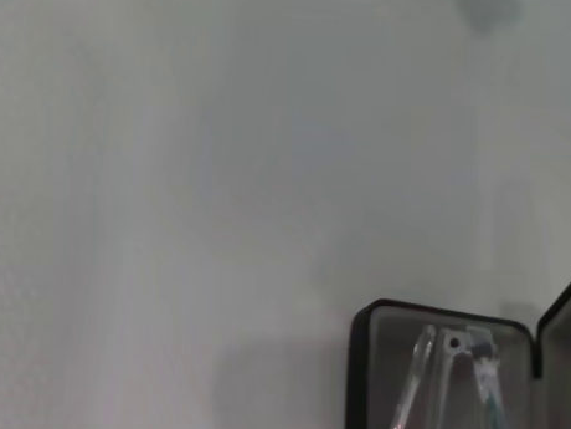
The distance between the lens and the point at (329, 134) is 269 mm.
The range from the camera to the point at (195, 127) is 253 mm.
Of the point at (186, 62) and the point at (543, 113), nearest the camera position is the point at (186, 62).
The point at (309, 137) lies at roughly 266 mm from the camera.
